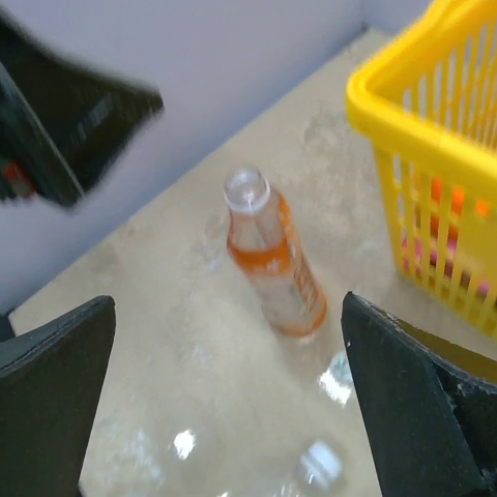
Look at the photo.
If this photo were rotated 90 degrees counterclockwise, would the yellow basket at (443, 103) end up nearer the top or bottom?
top

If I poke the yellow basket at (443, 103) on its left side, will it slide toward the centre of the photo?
no

